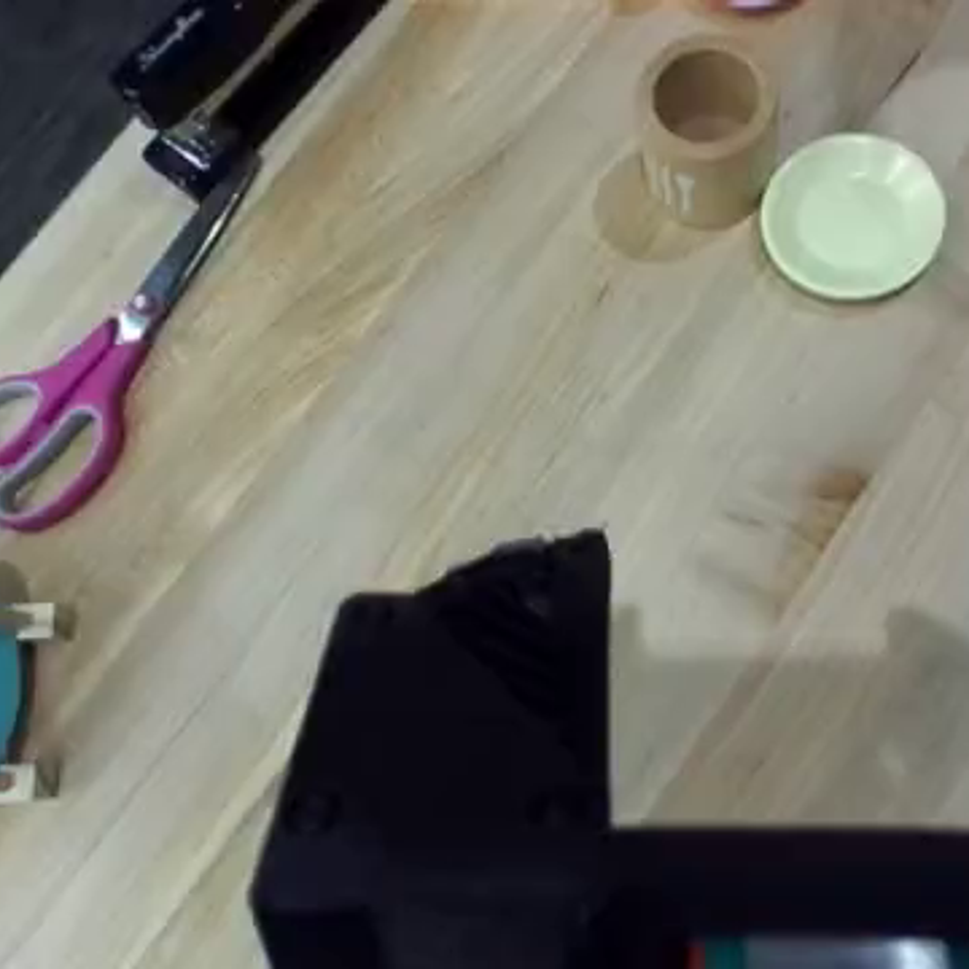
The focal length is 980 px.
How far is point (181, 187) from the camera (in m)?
0.473
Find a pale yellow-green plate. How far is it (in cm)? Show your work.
Position in the image: (854, 203)
Opposite edges: (763, 218), (946, 218)
Span in pixels = 946 - 763 = 183 px
True span ≈ 7.9 cm
Depth = focal length * true span / span in pixels = 980 * 7.9 / 183 = 42.3 cm
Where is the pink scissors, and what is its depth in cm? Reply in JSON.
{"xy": [76, 391], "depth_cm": 45.2}
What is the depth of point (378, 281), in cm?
46.1
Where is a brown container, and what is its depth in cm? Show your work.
Position in the image: (706, 92)
Opposite edges: (641, 131), (773, 131)
Span in pixels = 773 - 641 = 132 px
True span ≈ 5.4 cm
Depth = focal length * true span / span in pixels = 980 * 5.4 / 132 = 40.1 cm
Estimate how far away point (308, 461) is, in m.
0.443
